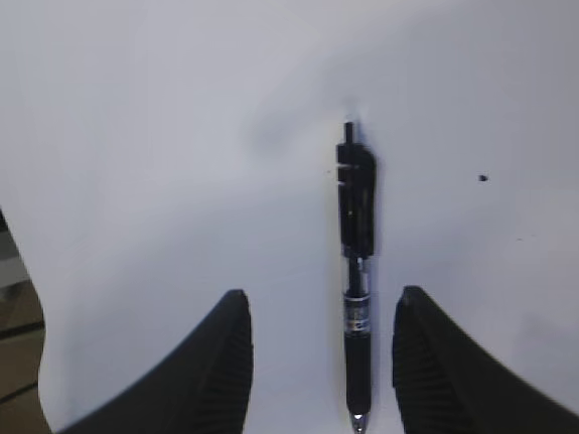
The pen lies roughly 3.5 in from the fingertips.
